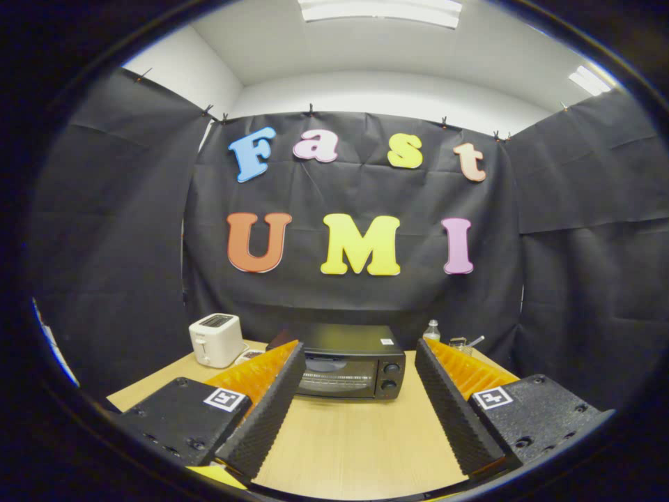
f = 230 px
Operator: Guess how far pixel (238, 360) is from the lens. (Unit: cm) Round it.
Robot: Pixel (238, 360) has a depth from the camera of 64 cm.
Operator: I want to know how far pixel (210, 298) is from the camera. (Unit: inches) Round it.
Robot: Pixel (210, 298) sits 39 in from the camera.
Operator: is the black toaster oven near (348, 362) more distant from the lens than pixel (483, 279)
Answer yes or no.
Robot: no
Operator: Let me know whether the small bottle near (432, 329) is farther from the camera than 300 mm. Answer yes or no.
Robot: yes
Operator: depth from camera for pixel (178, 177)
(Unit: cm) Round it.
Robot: The distance between the lens and pixel (178, 177) is 92 cm.
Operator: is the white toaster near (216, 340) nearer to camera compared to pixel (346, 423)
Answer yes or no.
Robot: no
